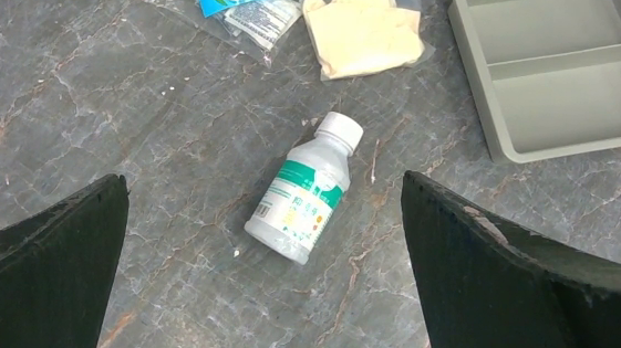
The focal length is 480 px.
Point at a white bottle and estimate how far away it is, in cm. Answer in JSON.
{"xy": [286, 224], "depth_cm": 29.3}
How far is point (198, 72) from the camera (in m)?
0.37
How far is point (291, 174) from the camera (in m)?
0.31
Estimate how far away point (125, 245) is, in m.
0.33
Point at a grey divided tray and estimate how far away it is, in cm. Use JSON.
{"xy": [594, 39], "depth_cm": 37.9}
